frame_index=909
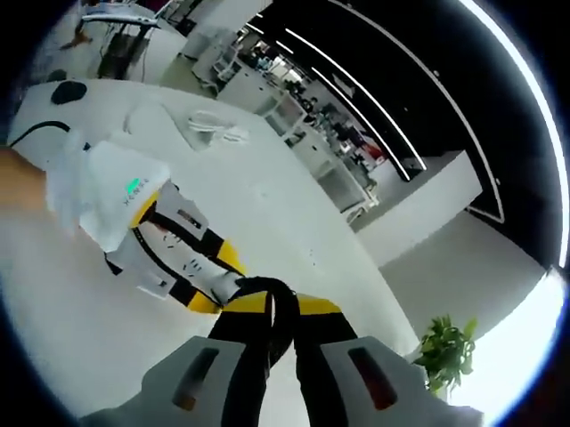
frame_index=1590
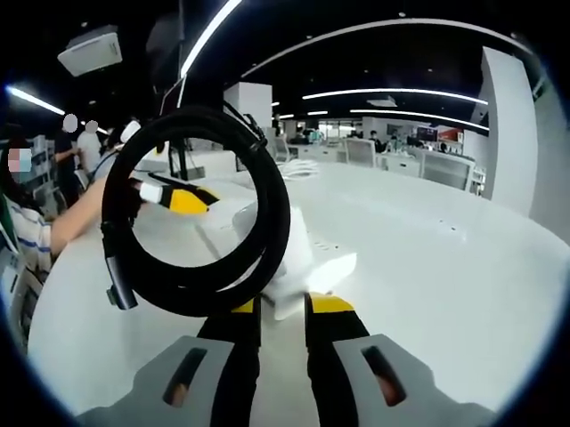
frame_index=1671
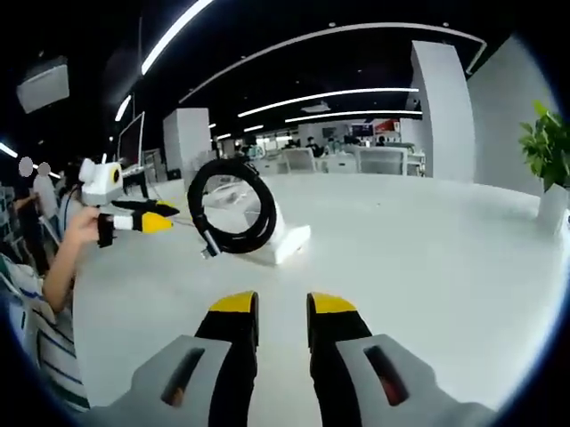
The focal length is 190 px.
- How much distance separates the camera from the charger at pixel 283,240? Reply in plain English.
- Seen from the camera, the charger at pixel 283,240 lies at a depth of 0.8 ft.
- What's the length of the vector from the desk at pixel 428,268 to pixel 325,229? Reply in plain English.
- A straight line from the desk at pixel 428,268 to pixel 325,229 would be 0.6 ft long.
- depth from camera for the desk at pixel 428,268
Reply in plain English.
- Relative to the camera, the desk at pixel 428,268 sits at a depth of 0.6 ft.
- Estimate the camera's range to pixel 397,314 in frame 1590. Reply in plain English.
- From the lens, pixel 397,314 in frame 1590 is about 0.4 ft away.
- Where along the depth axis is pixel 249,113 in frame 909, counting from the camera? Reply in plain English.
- Pixel 249,113 in frame 909 is at a depth of 2.9 ft.
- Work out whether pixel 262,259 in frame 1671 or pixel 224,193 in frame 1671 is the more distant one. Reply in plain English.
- Of pixel 262,259 in frame 1671 and pixel 224,193 in frame 1671, the more remote from the camera is pixel 224,193 in frame 1671.
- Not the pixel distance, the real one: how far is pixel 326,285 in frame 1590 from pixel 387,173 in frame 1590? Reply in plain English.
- The straight-line distance between pixel 326,285 in frame 1590 and pixel 387,173 in frame 1590 is 2.5 ft.
